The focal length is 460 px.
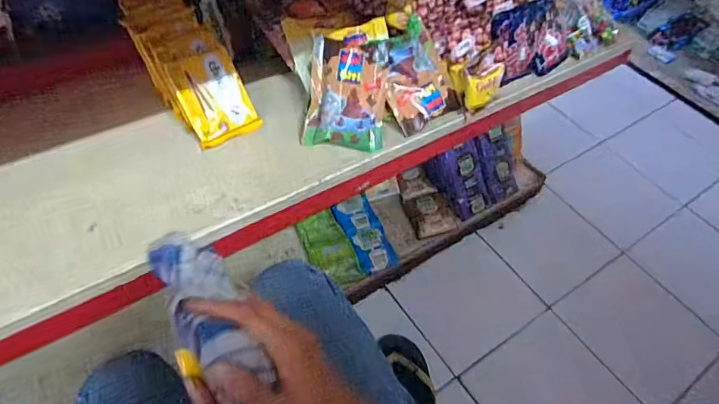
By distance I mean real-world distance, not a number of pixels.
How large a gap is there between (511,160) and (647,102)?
2.458ft

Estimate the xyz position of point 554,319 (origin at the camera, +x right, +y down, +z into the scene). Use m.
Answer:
(0.449, 0.271, 1.064)

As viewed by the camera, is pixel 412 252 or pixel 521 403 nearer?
pixel 521 403

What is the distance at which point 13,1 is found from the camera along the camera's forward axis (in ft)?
2.129

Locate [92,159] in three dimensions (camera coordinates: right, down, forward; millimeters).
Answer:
(-358, -57, 620)

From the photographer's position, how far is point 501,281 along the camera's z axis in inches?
43.60

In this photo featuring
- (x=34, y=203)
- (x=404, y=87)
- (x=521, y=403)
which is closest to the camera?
(x=34, y=203)

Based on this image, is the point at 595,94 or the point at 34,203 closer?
the point at 34,203

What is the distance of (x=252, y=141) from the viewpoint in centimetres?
66.3

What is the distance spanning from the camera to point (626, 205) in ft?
4.478

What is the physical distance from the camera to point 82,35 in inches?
28.87

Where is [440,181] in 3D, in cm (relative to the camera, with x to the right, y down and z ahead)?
(19.8, -5.1, 112.2)

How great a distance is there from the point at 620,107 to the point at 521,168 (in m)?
0.591

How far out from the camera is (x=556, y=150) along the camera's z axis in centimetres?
151.5

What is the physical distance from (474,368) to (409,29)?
0.690 metres

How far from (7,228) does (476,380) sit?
84.9 centimetres

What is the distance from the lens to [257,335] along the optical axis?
0.347 m

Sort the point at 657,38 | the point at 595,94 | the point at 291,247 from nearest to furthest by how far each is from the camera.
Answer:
the point at 291,247, the point at 595,94, the point at 657,38

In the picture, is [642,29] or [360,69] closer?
[360,69]

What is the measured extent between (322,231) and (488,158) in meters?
0.447

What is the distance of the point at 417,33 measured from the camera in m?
0.677

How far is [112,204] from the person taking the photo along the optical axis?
1.928 feet

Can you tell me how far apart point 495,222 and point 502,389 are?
417 millimetres
